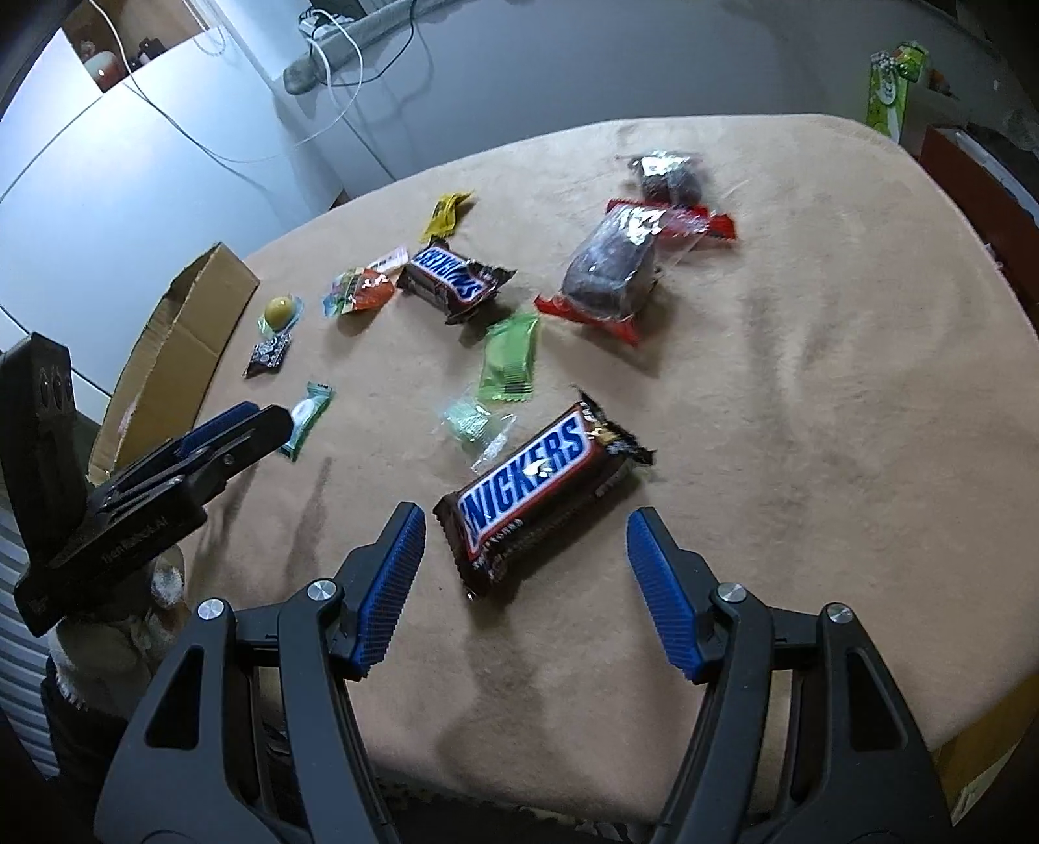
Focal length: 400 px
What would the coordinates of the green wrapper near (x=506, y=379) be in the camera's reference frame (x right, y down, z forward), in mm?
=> -7, -14, 169
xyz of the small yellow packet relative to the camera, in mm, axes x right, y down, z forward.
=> -50, -129, 236
